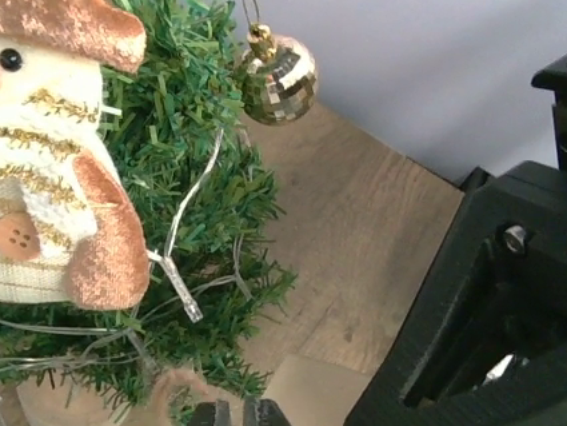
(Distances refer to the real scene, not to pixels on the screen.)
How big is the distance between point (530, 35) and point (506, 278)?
61.1 cm

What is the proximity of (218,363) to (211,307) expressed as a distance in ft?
0.11

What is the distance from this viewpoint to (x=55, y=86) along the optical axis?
0.11 metres

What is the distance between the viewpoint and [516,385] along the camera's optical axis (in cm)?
11.0

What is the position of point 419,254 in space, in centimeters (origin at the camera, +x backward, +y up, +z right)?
(-65.9, -5.2, 16.6)

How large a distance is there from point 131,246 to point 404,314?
49.9 centimetres

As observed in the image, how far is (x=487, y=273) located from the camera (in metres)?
0.14

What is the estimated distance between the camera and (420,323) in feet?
0.44

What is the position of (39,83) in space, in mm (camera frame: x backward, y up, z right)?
(-111, 28, -53)

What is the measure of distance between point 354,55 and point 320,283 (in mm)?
368

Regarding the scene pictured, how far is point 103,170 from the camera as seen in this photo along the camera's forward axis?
0.429 ft

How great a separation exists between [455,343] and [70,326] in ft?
0.65

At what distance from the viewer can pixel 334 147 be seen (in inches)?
28.85

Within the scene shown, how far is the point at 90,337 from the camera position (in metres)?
0.26

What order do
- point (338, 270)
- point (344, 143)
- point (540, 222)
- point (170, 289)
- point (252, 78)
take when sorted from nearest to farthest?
point (540, 222), point (252, 78), point (170, 289), point (338, 270), point (344, 143)

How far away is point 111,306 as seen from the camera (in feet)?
0.50

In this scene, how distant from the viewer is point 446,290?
0.445 feet

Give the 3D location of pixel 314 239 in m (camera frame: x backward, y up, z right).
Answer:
(-0.623, -0.032, 0.035)

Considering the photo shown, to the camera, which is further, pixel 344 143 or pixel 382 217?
pixel 344 143

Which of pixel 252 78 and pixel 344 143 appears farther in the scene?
pixel 344 143

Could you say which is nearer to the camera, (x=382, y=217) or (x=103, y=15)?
(x=103, y=15)

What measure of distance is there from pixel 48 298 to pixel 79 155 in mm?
57

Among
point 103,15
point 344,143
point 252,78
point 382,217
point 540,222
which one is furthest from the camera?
point 344,143
